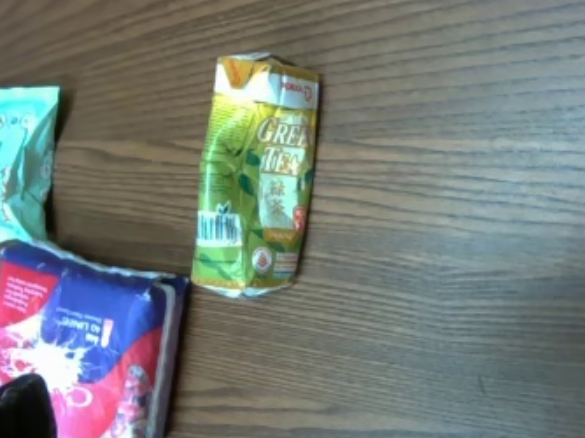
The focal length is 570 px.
If the teal packet seen at (11, 155) were in the middle of the frame, which direction, right or left, would the camera turn to put the green packet seen at (256, 156) there instead?
right
After a horizontal flip of the image, would the green packet seen at (256, 156) sit on the right side of the teal packet seen at (11, 155)?
no
